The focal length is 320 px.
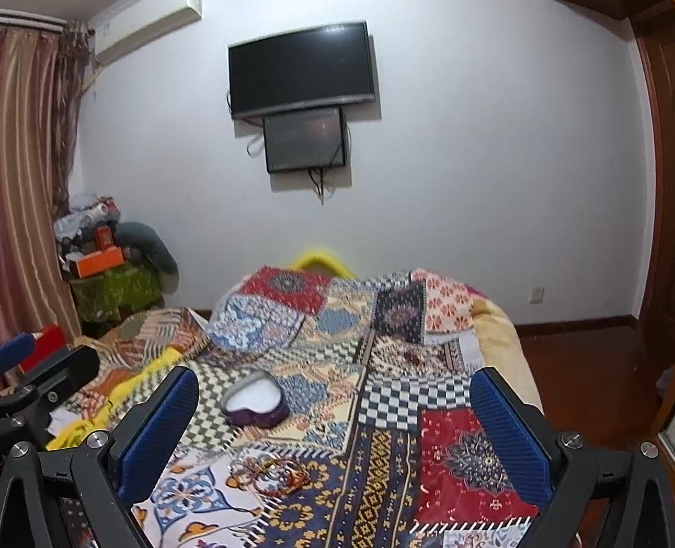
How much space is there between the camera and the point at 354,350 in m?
0.623

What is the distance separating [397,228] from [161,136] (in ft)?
4.835

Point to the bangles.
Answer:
[271,471]

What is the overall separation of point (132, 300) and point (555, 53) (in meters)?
2.743

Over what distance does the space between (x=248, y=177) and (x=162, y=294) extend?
39.14 inches

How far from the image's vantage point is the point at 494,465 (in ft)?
1.031

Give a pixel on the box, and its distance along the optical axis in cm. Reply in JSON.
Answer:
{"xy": [255, 401], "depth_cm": 44.9}

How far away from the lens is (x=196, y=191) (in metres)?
1.675

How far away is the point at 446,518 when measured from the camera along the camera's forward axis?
0.820 feet

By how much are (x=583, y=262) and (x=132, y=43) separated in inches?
122.32

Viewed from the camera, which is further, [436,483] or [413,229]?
[413,229]

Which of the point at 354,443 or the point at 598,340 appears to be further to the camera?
the point at 598,340

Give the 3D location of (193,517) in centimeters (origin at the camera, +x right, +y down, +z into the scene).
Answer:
(-14.0, 23.8, 22.5)

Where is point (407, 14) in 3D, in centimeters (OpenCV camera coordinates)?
(36.4, -132.8, 122.5)

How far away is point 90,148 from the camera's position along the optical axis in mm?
1676

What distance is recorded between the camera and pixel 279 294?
89.9 cm

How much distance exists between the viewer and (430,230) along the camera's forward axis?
156.9cm

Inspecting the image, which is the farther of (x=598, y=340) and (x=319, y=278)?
(x=598, y=340)

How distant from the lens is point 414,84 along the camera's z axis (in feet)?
4.431
